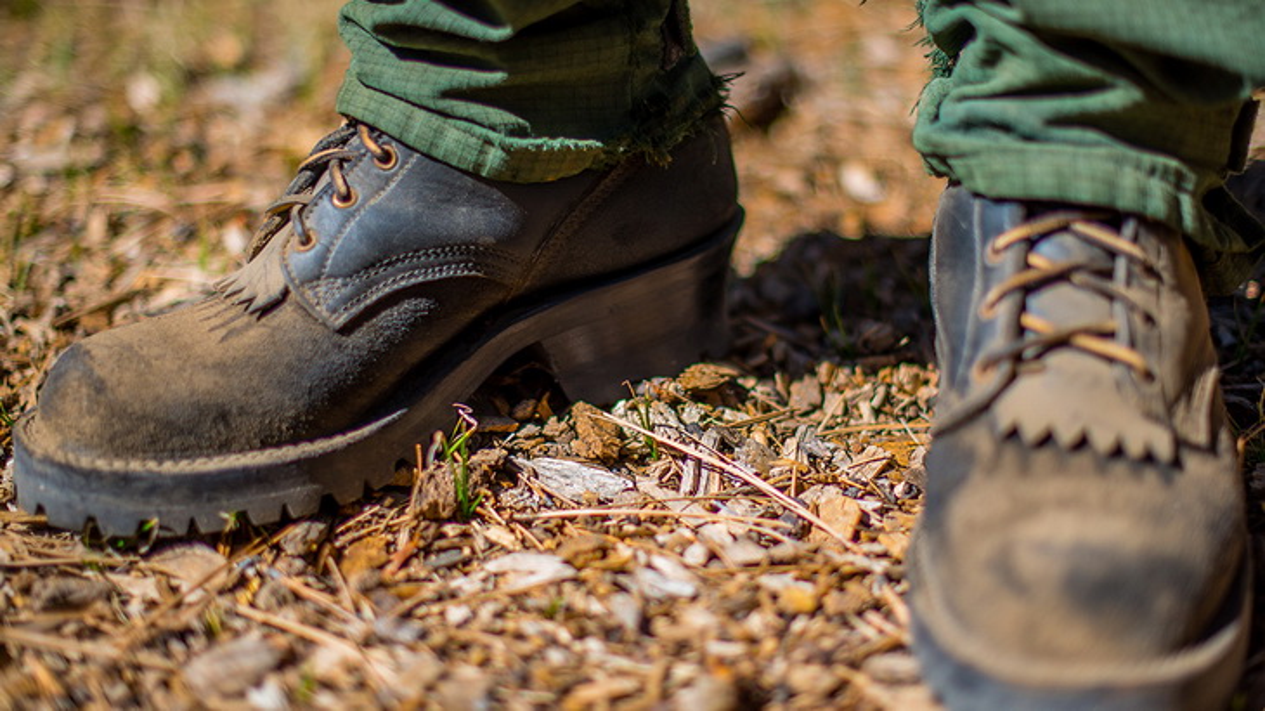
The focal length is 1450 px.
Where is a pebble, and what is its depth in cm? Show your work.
Location: (233, 666)
Edges: (188, 682), (279, 649)
Size in the image = √((279 − 188)² + (682 − 649)²) = 97 px
Real size ≈ 3.3 cm
Depth = focal length × real size / size in the image = 1450 × 3.3 / 97 = 49.3 cm
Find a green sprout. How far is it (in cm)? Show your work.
Location: (461, 462)
Edges: (458, 404), (465, 519)
Size in the image = √((465 − 458)² + (519 − 404)²) = 115 px
Real size ≈ 4.6 cm
Depth = focal length × real size / size in the image = 1450 × 4.6 / 115 = 58.0 cm
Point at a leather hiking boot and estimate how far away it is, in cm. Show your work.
Location: (378, 332)
Edges: (14, 472), (732, 196)
Size in the image = √((732 − 14)² + (472 − 196)²) = 769 px
Real size ≈ 29.6 cm
Depth = focal length × real size / size in the image = 1450 × 29.6 / 769 = 55.8 cm
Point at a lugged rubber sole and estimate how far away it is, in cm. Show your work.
Location: (409, 418)
Edges: (51, 522), (721, 299)
Size in the image = √((721 − 51)² + (522 − 299)²) = 706 px
Real size ≈ 28.2 cm
Depth = focal length × real size / size in the image = 1450 × 28.2 / 706 = 57.9 cm
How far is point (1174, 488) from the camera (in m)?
0.468
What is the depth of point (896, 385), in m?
0.654
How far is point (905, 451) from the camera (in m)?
0.597
